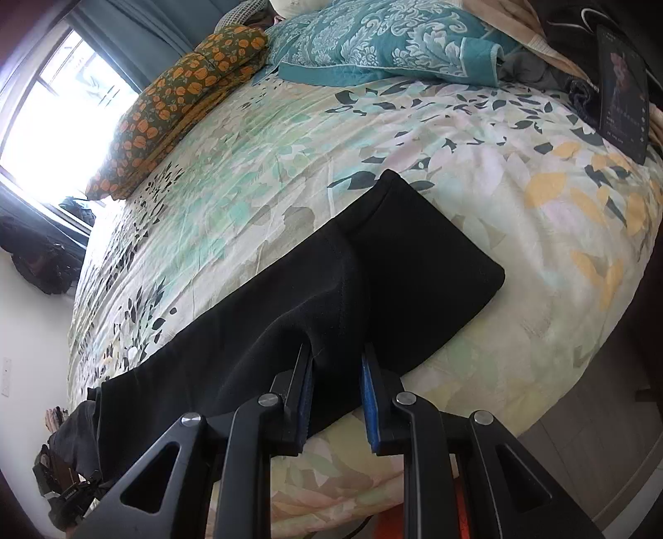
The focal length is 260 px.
Where in the image do you see a pumpkin-print pillow, and how far from the camera (in centimetres)? Don't guess: give "none" if it isn't shown.
Answer:
(182, 103), 63.6 centimetres
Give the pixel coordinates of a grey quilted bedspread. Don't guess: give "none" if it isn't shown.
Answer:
none
Locate the pants and estimate the distance from the camera (centimetres). Don't guess: give "none" if it isn't shown.
Answer:
(414, 265), 15.5 centimetres
